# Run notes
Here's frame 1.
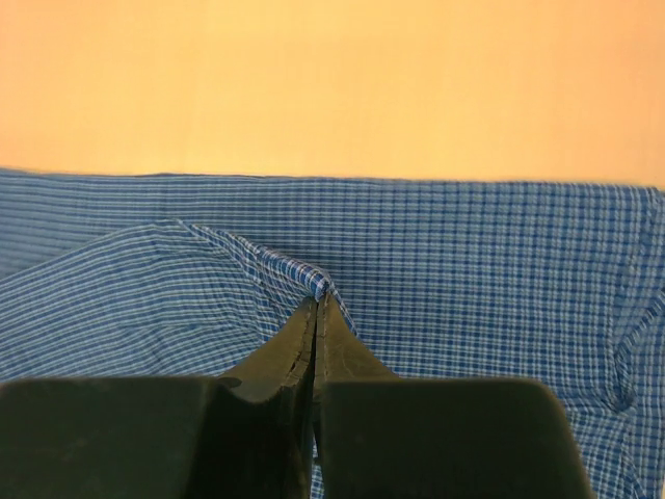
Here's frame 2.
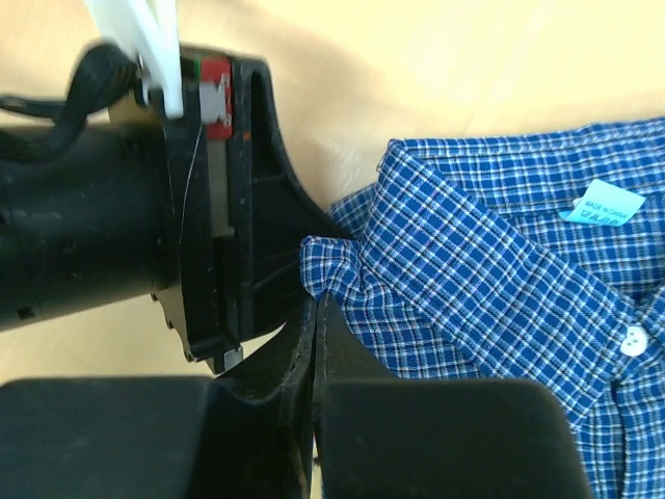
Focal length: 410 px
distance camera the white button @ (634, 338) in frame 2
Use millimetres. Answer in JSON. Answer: {"answer_mm": 165}
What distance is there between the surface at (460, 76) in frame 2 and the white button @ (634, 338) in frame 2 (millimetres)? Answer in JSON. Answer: {"answer_mm": 143}
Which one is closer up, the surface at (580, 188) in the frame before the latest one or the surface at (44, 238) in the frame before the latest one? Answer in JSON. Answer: {"answer": "surface at (580, 188) in the frame before the latest one"}
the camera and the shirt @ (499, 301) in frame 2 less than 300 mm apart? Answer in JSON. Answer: {"answer": true}
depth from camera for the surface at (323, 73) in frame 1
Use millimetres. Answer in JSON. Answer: {"answer_mm": 332}
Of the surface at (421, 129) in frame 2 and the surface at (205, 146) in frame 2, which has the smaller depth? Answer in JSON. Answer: {"answer": "surface at (205, 146) in frame 2"}
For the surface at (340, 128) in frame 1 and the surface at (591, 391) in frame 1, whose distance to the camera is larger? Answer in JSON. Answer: {"answer": "surface at (340, 128) in frame 1"}
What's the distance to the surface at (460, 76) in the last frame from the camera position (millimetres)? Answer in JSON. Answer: {"answer_mm": 207}
